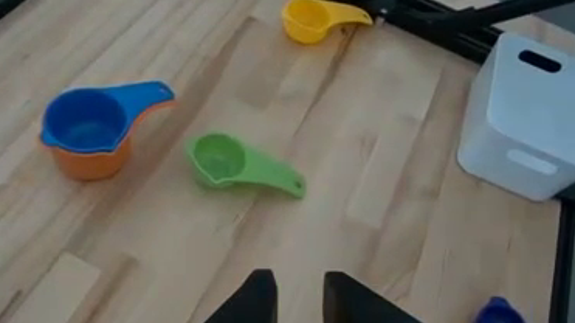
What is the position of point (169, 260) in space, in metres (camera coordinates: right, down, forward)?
(-0.115, 0.096, 0.477)

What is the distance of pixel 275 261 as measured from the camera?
0.50 metres

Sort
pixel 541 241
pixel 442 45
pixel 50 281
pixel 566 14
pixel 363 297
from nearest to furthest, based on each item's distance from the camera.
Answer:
pixel 363 297 < pixel 50 281 < pixel 541 241 < pixel 442 45 < pixel 566 14

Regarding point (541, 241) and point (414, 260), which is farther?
point (541, 241)

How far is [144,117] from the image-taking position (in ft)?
1.88

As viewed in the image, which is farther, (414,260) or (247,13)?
(247,13)

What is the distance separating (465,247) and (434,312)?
0.10 meters

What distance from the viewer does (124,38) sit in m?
0.64

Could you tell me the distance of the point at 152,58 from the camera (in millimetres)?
631

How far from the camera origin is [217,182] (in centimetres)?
51.1

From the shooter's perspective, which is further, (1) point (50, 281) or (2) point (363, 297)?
(1) point (50, 281)

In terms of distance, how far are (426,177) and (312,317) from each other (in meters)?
0.24

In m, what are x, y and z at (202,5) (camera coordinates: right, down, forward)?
(-0.119, -0.214, 0.710)

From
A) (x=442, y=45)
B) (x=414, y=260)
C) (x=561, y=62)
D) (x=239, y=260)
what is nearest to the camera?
(x=239, y=260)

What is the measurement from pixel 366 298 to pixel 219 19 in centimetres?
66.0

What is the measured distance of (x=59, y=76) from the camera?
0.58 m

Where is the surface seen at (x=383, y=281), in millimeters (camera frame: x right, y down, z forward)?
(99, 125, 518)

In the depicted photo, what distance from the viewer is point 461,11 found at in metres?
0.76

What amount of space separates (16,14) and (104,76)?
0.488 ft

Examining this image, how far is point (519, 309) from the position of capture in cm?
53.5

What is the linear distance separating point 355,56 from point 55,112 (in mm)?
409

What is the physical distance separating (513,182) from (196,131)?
0.38 meters

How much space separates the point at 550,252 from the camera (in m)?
0.59
